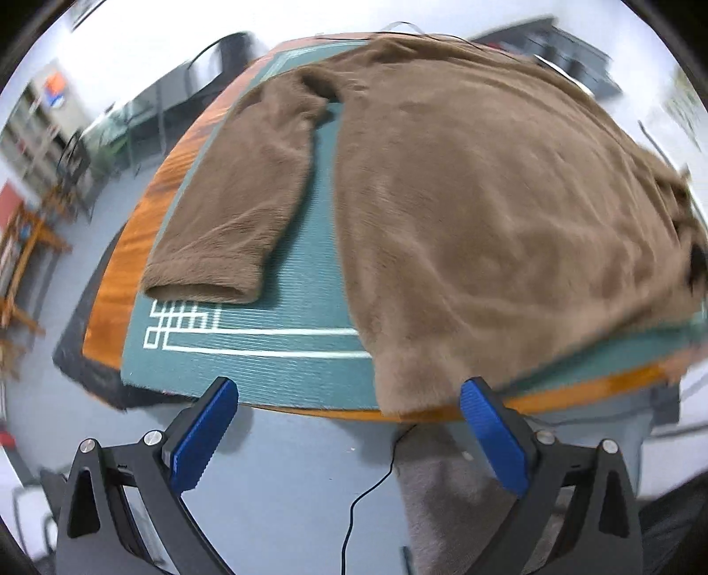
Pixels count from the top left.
Q1. Give me the range from the camera to the green mat at pixel (283, 319). Report lengths in mm. Digits only.
A1. 169

Q2. If I'm looking through this camera, how far away is the spot at pixel (523, 229) in mm? Digits only.
A2. 163

Q3. What's the camera depth reading for the spot at pixel (455, 392) in mm? Digits only.
A3. 135

